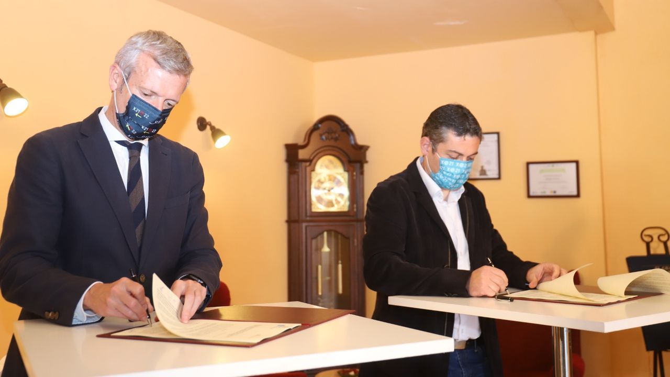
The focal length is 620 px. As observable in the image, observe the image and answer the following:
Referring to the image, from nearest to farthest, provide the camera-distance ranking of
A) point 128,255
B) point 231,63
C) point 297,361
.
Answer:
1. point 297,361
2. point 128,255
3. point 231,63

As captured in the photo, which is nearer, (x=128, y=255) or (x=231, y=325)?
(x=231, y=325)

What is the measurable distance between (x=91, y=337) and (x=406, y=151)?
13.9 feet

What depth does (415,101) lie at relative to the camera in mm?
5270

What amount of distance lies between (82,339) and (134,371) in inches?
13.6

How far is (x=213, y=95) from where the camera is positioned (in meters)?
4.35

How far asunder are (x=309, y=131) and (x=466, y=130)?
2.80m

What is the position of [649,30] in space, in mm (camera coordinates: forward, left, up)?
(4457, -2262, 1139)

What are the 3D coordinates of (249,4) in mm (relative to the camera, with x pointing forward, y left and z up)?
(4043, 555, 1197)

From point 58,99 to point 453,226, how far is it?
2.23 metres

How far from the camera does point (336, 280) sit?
16.8 ft

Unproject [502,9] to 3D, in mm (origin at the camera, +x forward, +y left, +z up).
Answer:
(4234, -1143, 1225)

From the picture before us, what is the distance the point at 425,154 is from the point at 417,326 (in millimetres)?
686

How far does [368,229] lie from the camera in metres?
2.30

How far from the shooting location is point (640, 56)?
4.50 metres

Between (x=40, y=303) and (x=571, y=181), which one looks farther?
(x=571, y=181)

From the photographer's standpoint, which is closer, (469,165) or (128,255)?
(128,255)

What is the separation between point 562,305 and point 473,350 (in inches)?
19.0

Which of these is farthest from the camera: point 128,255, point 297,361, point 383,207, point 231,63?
point 231,63

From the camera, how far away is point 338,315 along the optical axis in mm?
1415

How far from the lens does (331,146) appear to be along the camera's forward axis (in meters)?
5.08

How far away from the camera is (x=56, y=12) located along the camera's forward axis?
3289 mm

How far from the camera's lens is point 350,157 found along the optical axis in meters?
5.14
